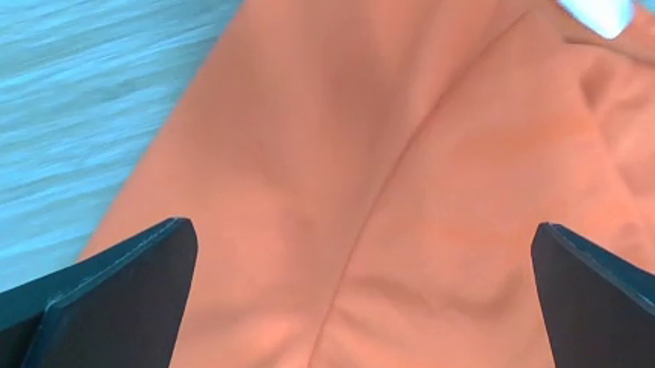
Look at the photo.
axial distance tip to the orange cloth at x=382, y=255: 49 mm
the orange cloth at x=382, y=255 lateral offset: Right by 8 mm
